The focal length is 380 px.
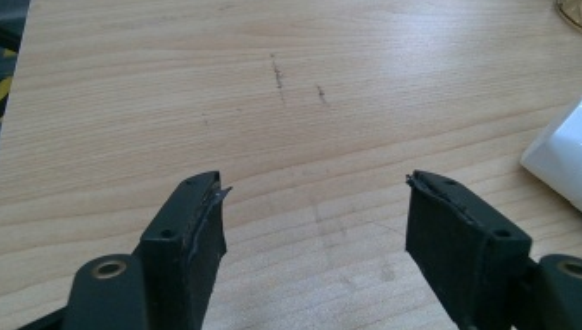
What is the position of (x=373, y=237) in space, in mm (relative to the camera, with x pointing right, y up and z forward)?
(35, -31, 157)

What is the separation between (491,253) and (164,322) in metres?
0.064

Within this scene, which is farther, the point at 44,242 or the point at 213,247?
the point at 44,242

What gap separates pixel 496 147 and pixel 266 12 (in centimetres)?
16.0

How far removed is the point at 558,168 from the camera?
15.2cm

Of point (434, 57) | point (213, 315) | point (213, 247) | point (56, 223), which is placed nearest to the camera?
point (213, 247)

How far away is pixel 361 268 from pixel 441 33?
0.162 metres

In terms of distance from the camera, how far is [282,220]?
0.162m

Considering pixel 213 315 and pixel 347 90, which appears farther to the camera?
pixel 347 90

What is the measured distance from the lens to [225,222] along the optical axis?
161 millimetres

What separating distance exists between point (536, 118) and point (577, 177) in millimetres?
58

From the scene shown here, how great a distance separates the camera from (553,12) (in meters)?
0.248

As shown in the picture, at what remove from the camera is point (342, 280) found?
5.78 inches

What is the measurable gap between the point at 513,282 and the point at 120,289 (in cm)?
7.2

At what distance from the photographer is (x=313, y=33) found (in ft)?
0.775

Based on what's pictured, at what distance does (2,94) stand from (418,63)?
1.321 meters

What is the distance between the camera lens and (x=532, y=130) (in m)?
0.192

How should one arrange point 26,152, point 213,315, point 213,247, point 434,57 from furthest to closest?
point 434,57 > point 26,152 > point 213,315 > point 213,247

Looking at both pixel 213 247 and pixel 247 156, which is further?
pixel 247 156

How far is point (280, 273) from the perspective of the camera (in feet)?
0.487

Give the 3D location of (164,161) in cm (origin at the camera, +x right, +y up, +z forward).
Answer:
(-6.1, 0.2, 18.0)

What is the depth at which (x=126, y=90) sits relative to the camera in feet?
0.682

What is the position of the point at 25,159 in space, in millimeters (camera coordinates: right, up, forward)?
(-133, 3, 181)
